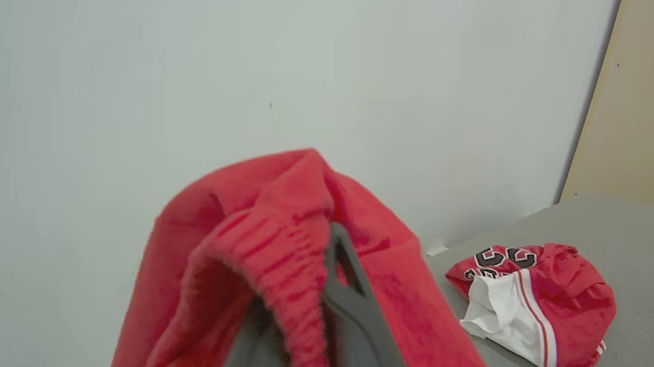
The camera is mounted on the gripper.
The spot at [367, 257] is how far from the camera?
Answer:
The spot at [367, 257] sits about 11.2 centimetres away.
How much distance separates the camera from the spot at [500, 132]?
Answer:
The camera is 121.9 centimetres from the spot at [500, 132].
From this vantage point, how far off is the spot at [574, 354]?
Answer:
It's roughly 47.7 centimetres from the lens.
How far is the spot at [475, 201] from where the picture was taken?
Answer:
I'd estimate 125.1 centimetres.
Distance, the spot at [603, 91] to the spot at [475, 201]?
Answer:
It's about 70.7 centimetres.
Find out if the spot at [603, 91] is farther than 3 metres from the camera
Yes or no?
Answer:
no
